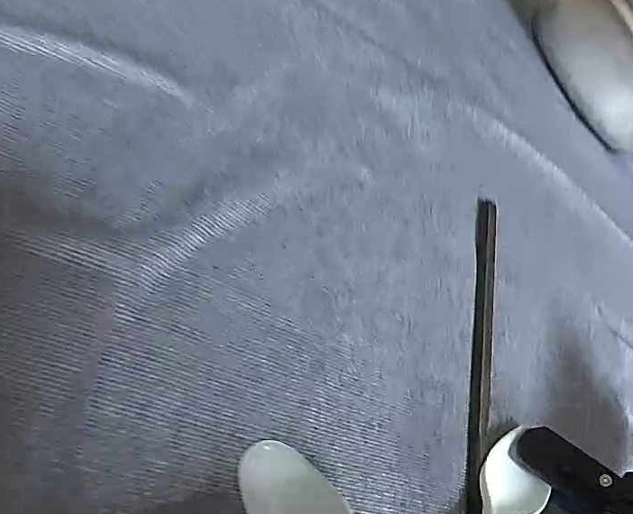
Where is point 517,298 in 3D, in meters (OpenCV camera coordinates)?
(0.098, 0.018, 0.260)

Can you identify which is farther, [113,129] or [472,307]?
[472,307]

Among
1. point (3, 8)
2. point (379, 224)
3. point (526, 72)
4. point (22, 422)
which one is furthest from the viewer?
point (526, 72)

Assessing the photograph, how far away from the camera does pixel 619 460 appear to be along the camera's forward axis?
27.7 cm

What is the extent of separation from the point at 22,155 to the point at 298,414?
11.1 cm

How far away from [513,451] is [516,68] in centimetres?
31.1

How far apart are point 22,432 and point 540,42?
0.499 meters

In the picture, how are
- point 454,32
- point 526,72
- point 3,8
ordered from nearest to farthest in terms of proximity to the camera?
point 3,8 → point 454,32 → point 526,72

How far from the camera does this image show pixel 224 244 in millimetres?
168

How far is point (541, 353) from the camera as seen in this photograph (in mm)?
257

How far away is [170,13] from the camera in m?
0.196

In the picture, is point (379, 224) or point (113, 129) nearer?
point (113, 129)

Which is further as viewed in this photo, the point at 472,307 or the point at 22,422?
the point at 472,307

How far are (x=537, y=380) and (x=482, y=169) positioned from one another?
11.6 centimetres

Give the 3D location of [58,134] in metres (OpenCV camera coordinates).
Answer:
(-0.075, -0.040, 0.148)

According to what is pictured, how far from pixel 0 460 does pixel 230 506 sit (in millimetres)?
62

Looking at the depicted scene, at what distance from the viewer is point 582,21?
414mm

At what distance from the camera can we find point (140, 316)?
14.2 centimetres

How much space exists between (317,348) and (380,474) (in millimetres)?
46

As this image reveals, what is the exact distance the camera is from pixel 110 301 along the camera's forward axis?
13.9cm

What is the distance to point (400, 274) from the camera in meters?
0.212

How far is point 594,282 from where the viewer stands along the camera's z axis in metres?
0.335

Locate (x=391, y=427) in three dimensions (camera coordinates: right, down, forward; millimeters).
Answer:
(25, 57, 178)
